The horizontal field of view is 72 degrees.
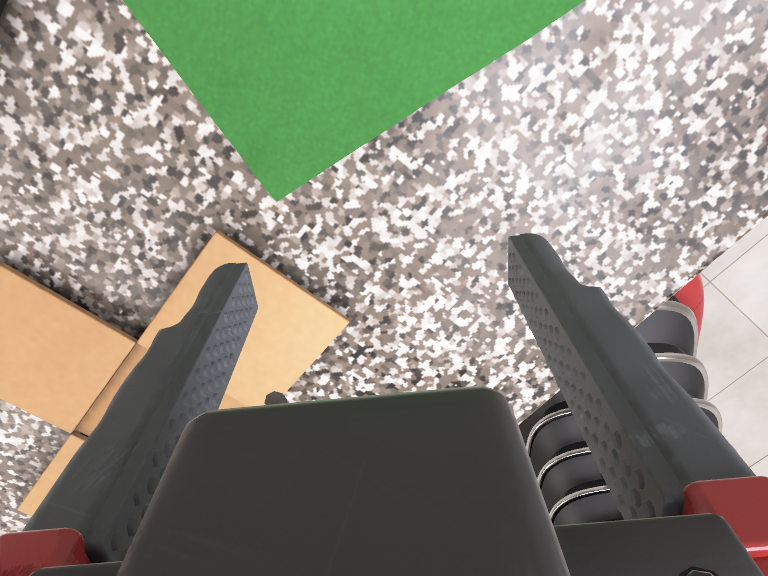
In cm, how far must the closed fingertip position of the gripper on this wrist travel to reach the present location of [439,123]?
10.2

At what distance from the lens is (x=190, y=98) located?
0.232m

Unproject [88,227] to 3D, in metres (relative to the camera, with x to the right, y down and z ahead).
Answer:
(-0.144, -0.030, 0.259)

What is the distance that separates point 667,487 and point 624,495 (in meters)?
0.015

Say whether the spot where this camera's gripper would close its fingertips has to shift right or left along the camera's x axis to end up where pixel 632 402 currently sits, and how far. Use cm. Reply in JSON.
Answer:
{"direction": "right", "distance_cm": 4.4}

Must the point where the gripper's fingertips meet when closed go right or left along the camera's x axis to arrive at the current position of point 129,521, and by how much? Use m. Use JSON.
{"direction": "left", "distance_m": 0.039}

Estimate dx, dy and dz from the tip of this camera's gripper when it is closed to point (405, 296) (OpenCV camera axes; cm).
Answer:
(1.3, 0.9, 11.1)

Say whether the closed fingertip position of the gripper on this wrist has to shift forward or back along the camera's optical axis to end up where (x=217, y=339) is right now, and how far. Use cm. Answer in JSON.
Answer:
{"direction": "back", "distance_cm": 3.6}

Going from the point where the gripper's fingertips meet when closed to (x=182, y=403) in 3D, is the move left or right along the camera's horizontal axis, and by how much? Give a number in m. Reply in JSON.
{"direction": "left", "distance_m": 0.040}

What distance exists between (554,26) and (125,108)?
18.8 centimetres

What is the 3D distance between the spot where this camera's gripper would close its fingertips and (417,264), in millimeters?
105

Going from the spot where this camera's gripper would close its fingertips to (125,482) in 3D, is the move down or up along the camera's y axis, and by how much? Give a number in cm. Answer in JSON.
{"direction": "down", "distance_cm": 3.7}

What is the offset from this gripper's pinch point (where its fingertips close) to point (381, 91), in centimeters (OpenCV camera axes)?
(0.0, -8.1, 6.3)

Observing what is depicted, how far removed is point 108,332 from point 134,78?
0.418ft

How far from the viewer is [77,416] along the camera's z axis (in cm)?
30.0

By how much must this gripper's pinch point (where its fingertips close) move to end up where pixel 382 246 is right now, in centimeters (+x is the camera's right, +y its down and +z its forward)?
(0.1, -1.6, 9.8)

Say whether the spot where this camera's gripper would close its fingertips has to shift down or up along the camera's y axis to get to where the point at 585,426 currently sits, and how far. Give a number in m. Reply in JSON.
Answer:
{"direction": "down", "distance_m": 0.033}

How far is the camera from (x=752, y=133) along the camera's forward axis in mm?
244

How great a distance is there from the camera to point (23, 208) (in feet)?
0.833

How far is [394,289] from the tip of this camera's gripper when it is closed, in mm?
109
